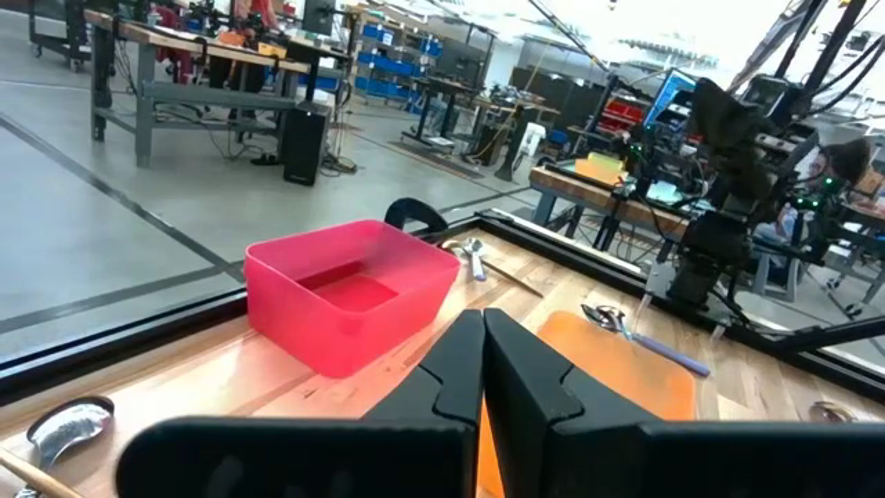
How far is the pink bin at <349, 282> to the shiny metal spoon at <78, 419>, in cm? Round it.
Straight line: 26 cm.
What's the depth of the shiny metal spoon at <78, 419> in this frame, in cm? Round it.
The shiny metal spoon at <78, 419> sits about 25 cm away.
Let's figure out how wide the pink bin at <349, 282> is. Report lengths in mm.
It measures about 183 mm.
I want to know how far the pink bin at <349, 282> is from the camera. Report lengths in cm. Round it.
Approximately 49 cm.
